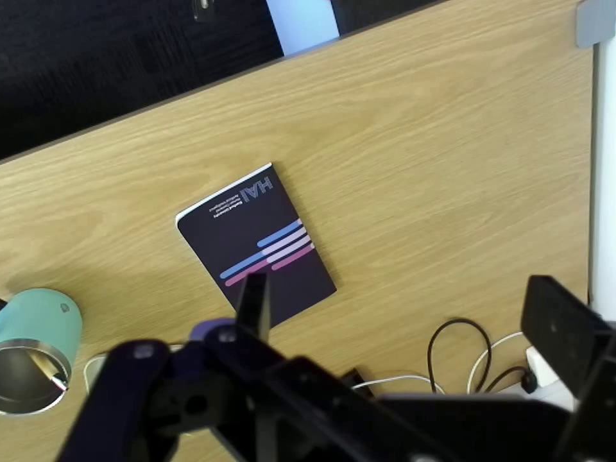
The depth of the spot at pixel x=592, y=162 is 704 mm.
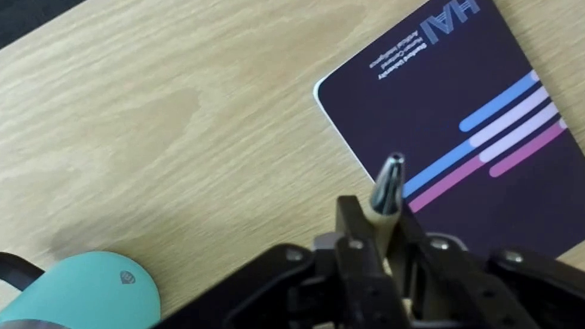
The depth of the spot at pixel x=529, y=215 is 316 mm.
